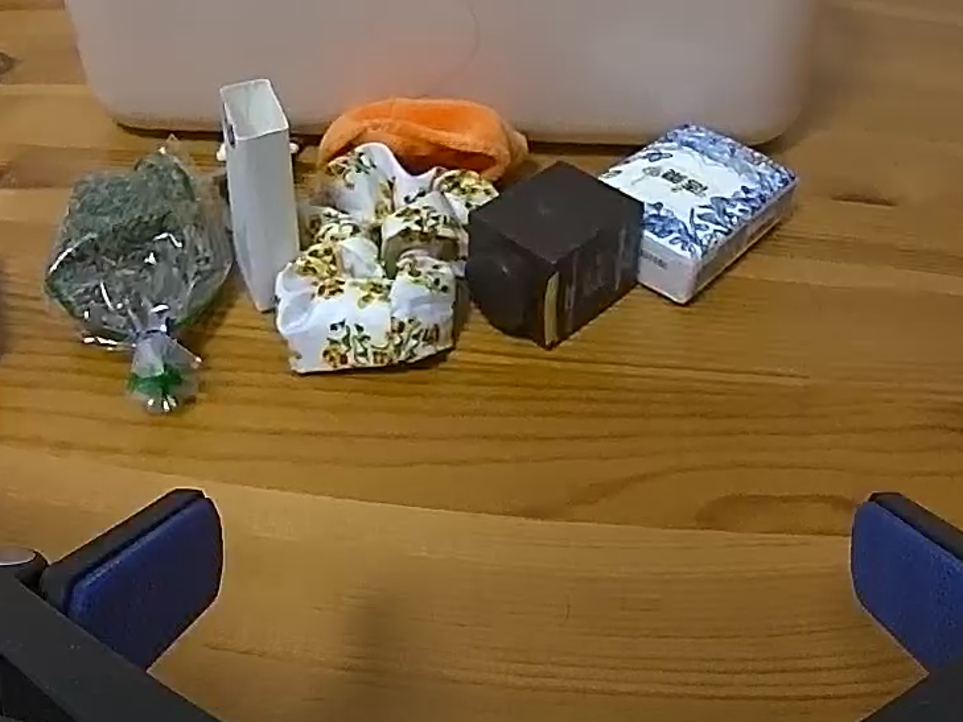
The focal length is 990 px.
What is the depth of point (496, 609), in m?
0.21
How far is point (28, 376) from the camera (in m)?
0.26
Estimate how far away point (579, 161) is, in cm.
35.1
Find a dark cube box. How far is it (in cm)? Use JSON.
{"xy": [552, 251], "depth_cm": 25.8}
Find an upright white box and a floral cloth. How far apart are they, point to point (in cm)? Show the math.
Upright white box: pixel (259, 190), depth ≈ 25.7 cm
Floral cloth: pixel (370, 283), depth ≈ 26.7 cm
Offset across the image ≈ 3.8 cm
Depth offset = 26.7 − 25.7 = 1.0 cm
Distance = √(offset across the image² + depth offset²) = √(3.8² + 1.0²) = 3.9 cm
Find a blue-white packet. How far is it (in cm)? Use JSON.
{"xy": [699, 209], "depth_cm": 29.3}
